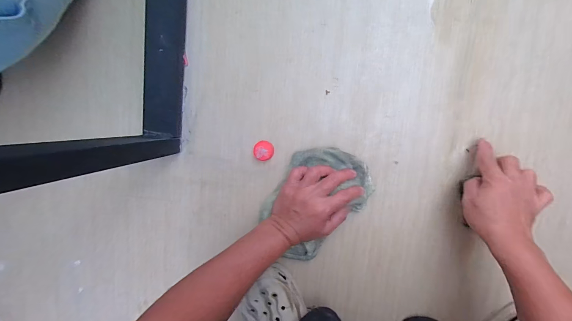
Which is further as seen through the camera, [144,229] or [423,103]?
[144,229]

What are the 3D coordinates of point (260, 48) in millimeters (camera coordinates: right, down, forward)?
(-37, -161, 400)

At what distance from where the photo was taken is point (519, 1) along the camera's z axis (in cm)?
36.3

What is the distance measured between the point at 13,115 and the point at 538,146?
0.765m

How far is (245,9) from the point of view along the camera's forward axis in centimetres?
39.5

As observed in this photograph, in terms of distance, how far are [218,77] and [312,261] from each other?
0.314 meters

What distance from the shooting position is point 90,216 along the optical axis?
44.5 cm

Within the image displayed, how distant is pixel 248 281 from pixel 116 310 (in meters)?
0.303

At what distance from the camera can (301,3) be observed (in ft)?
1.272

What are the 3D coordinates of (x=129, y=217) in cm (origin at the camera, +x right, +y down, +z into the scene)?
(-25.0, 9.1, 44.6)

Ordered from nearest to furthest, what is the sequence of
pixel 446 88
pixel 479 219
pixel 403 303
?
1. pixel 479 219
2. pixel 446 88
3. pixel 403 303

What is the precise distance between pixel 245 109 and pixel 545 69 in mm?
411

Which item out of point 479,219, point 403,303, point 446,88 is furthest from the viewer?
point 403,303

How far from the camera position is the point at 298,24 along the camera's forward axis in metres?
0.392

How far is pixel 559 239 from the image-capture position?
393 millimetres

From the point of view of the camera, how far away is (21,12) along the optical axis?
277 mm

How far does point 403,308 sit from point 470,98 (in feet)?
1.083

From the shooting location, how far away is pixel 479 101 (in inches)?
15.14

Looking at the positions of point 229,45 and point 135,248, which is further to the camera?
point 135,248

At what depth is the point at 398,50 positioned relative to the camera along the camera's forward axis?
38.7 cm

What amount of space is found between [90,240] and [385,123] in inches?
19.45

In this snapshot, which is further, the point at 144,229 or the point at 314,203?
the point at 144,229

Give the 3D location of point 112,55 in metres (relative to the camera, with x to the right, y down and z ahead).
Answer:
(-0.264, -0.161, 0.425)
